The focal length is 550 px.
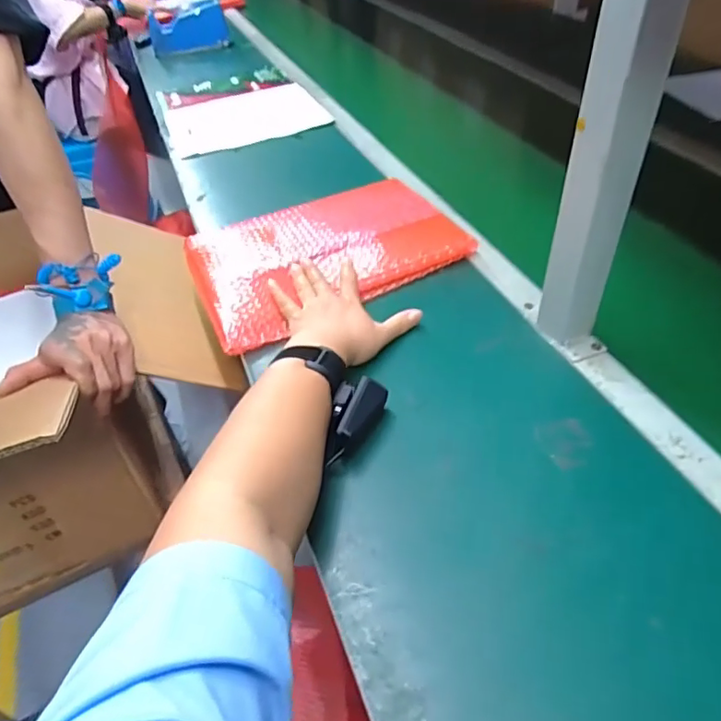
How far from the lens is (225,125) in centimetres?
107.1

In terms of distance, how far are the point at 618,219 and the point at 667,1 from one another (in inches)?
6.32

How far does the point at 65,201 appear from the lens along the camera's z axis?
57.4cm

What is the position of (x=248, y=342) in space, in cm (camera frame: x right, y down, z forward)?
(-12.0, -1.9, 59.2)

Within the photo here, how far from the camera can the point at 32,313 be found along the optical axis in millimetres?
868

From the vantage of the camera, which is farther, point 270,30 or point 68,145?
point 270,30

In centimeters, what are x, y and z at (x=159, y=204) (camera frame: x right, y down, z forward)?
(-76.6, -59.7, 211.4)

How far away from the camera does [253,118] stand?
108.4 cm

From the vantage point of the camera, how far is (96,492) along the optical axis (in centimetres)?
67.0

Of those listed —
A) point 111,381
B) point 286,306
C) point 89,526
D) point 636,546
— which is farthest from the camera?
point 89,526

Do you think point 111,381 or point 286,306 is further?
point 286,306

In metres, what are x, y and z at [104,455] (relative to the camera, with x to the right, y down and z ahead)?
(-0.296, 0.109, 0.640)

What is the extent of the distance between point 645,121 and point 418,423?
0.998 feet

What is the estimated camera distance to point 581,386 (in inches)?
20.61

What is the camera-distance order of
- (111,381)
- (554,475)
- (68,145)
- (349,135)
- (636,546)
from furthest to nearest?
(68,145), (349,135), (111,381), (554,475), (636,546)

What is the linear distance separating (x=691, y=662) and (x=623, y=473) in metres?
0.14

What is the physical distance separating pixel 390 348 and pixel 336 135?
23.25 inches

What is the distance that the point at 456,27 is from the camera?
1.60m

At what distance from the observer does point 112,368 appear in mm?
528

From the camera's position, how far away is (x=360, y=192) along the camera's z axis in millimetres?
781

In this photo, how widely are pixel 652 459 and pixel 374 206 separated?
46.1 centimetres

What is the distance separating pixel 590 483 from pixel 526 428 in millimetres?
72
